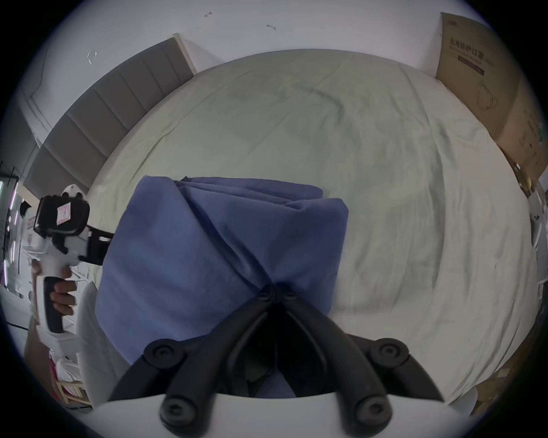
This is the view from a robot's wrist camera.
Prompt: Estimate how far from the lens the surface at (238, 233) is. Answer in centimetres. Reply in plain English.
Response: That's 13.0 centimetres.

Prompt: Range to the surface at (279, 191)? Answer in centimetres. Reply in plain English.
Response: About 14.8 centimetres from the camera.

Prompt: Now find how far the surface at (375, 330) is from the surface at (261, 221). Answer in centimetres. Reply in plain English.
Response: 12.5 centimetres

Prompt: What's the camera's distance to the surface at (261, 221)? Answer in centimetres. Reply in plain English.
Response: Approximately 12.7 centimetres.

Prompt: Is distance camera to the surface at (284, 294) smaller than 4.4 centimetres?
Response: no

